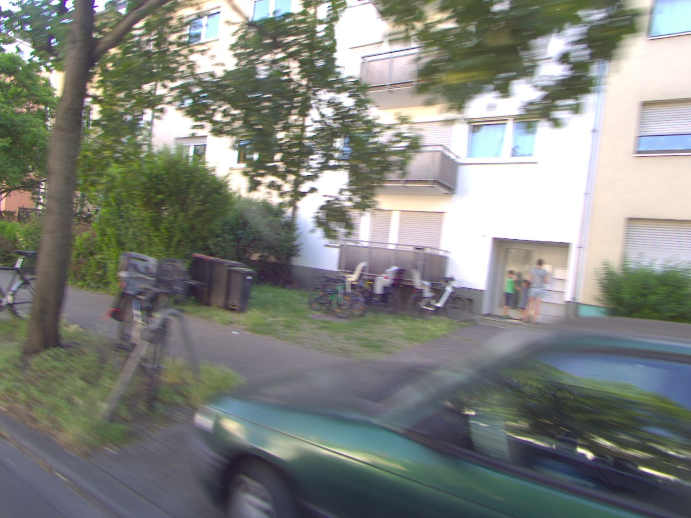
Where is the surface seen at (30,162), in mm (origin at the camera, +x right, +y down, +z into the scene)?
(-12014, -3540, 16608)

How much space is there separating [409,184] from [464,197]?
72.0 inches

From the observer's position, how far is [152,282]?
14.1 feet

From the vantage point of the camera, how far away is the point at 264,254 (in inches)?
542

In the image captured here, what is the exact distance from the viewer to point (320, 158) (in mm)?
5926

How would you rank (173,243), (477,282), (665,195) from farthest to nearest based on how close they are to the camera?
(477,282) → (665,195) → (173,243)

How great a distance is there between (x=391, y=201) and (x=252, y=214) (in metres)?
4.50

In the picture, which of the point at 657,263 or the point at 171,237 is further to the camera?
the point at 657,263

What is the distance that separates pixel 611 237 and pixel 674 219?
1.31 metres

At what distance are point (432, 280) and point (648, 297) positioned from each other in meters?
5.06

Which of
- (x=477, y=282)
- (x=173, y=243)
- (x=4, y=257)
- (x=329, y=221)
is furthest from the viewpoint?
(x=4, y=257)

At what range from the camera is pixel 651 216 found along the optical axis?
10.1 metres

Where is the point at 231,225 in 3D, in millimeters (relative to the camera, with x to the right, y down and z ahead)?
(-3524, -998, 13268)

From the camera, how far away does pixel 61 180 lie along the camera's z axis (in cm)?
470

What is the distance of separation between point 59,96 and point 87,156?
7.24ft

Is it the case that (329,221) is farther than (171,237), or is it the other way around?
(171,237)

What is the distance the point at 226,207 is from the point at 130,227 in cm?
198

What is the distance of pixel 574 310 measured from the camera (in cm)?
1076

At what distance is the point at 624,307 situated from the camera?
9.43 meters

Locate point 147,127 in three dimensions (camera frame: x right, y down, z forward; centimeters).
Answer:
(-254, -162, 556)

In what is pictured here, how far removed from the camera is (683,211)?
9.75 metres

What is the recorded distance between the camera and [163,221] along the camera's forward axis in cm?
869

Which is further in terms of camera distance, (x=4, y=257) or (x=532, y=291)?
(x=4, y=257)
